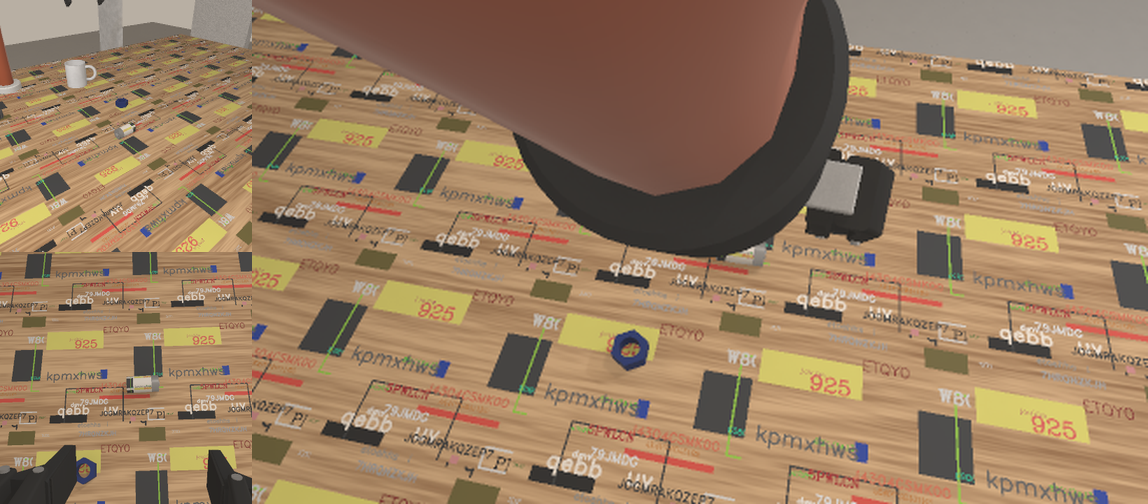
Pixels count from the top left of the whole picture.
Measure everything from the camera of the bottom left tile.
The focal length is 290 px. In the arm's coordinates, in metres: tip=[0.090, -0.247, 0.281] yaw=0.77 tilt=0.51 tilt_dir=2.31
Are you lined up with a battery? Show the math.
Battery: pixel (142, 383)
Where the gripper would land: (148, 469)
Error right in the image ≈ -0.013 m
Error up in the image ≈ 0.124 m
Image right, in the arm's axes = (cos(yaw), sin(yaw)) = (cos(0.77), sin(0.77)) = (0.718, 0.696)
Image up, in the arm's axes = (-sin(yaw), cos(yaw)) = (-0.696, 0.718)
Move = error right × image right + error up × image up = -0.013 × (0.718, 0.696) + 0.124 × (-0.696, 0.718) = (-0.096, 0.080) m
Goal = tip + move = (0.090, -0.247) + (-0.096, 0.080) = (-0.006, -0.167) m
Length of the move = √((-0.096)² + 0.080²) = 0.125 m
Lined up (within 0.02 m)? 0.125 ≥ 0.02, so no
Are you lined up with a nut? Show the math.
Nut: pixel (92, 472)
Where the gripper would land: (148, 469)
Error right in the image ≈ -0.080 m
Error up in the image ≈ -0.008 m
Image right, in the arm's axes = (cos(yaw), sin(yaw)) = (cos(0.77), sin(0.77)) = (0.718, 0.696)
Image up, in the arm's axes = (-sin(yaw), cos(yaw)) = (-0.696, 0.718)
Move = error right × image right + error up × image up = -0.080 × (0.718, 0.696) + (-0.008) × (-0.696, 0.718) = (-0.052, -0.061) m
Goal = tip + move = (0.090, -0.247) + (-0.052, -0.061) = (0.038, -0.308) m
Length of the move = √((-0.052)² + (-0.061)²) = 0.080 m
Lined up (within 0.02 m)? 0.080 ≥ 0.02, so no
